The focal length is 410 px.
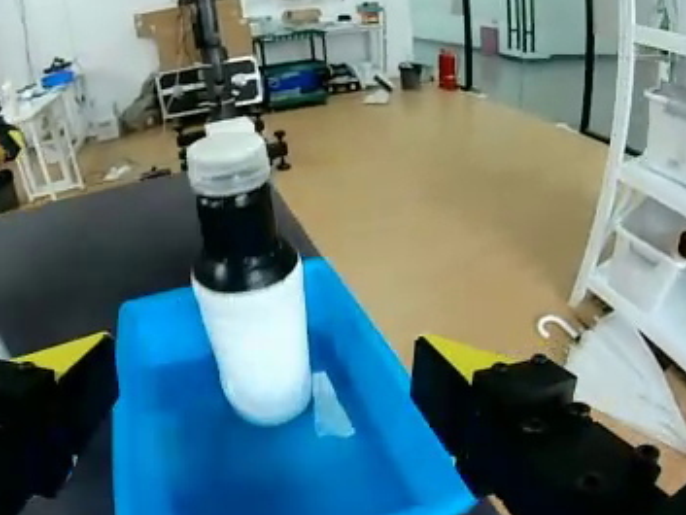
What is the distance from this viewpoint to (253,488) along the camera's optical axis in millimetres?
236

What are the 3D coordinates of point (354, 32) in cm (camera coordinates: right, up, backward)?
(20.0, 254.9, -420.0)

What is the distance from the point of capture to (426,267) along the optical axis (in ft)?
5.64

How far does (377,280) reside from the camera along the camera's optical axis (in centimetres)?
167.3

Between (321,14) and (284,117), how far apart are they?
154.2cm

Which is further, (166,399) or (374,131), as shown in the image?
(374,131)

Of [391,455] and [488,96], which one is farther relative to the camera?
[488,96]

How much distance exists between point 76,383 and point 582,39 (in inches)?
143.18

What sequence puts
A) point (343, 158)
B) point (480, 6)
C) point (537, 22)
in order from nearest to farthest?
point (343, 158) → point (537, 22) → point (480, 6)

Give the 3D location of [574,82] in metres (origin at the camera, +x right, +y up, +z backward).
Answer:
(2.008, 1.355, -2.839)

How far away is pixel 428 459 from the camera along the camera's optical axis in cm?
21.1

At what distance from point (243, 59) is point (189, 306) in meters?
3.41

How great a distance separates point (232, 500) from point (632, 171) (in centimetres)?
128.8

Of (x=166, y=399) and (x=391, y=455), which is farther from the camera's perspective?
(x=166, y=399)

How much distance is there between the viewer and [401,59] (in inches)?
182.60

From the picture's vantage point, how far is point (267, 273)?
211mm

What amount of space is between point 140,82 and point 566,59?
408.3cm

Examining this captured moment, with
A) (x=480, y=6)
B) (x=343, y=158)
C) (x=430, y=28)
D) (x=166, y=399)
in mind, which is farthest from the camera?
(x=430, y=28)

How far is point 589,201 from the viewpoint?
2.04 metres

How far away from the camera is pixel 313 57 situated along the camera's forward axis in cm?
405.4

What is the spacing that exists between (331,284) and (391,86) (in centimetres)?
402.8

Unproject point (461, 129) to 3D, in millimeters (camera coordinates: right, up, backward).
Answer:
(961, 978, -3053)

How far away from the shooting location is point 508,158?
2568 millimetres
